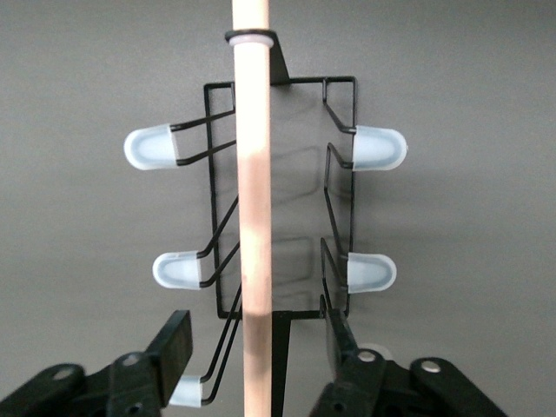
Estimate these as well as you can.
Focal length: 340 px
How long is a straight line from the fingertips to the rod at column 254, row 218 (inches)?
It measures 2.5 inches.
